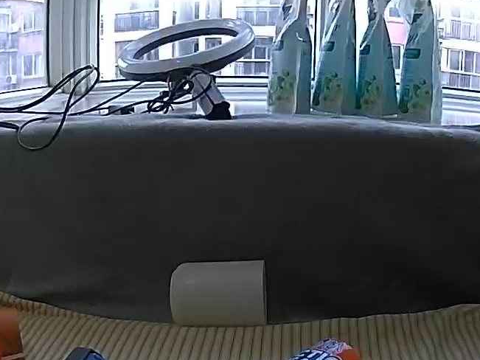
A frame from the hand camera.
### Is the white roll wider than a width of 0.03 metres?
yep

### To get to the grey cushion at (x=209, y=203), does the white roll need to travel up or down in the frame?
up

